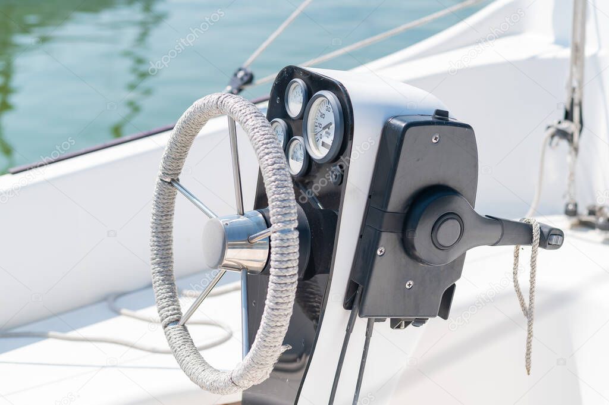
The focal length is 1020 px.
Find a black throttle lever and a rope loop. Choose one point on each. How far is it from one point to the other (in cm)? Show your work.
Black throttle lever: pixel (462, 228), depth ≈ 117.7 cm
Rope loop: pixel (531, 282), depth ≈ 132.9 cm
Gap across the image ≈ 13.6 cm
Depth gap = 132.9 − 117.7 = 15.2 cm
Distance = √(gap across the image² + depth gap²) = √(13.6² + 15.2²) = 20.4 cm
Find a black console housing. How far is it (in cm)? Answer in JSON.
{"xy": [388, 215], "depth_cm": 116.0}
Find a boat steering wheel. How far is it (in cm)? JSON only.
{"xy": [228, 244], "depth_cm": 113.0}
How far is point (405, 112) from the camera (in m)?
1.182
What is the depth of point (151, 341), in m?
1.633
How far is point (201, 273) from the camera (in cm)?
191.6
